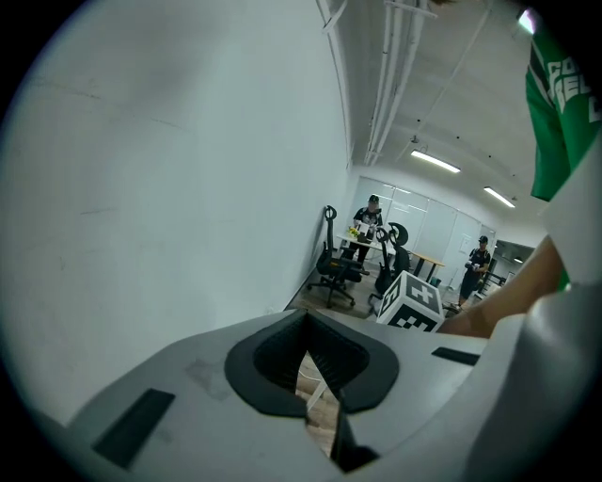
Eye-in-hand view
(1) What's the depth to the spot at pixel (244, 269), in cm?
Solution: Around 51.9 cm.
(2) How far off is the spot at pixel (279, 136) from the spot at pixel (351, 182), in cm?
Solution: Somewhere around 363.9 cm.
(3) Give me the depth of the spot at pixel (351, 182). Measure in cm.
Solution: Looks like 359.2 cm.
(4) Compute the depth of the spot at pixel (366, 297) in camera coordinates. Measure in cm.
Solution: About 195.2 cm from the camera.
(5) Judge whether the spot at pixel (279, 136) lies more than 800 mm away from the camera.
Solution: nope
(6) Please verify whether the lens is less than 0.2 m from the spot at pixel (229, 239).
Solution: nope
